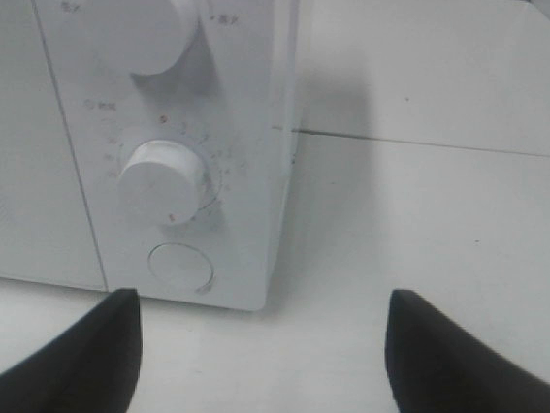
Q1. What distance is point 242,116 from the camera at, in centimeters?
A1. 20.5 cm

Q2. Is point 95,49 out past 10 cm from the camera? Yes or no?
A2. yes

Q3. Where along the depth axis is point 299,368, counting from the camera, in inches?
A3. 10.7 in

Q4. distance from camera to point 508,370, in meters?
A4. 0.085 m

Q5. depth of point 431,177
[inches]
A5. 17.3 in

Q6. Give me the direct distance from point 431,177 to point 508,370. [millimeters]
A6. 374 mm

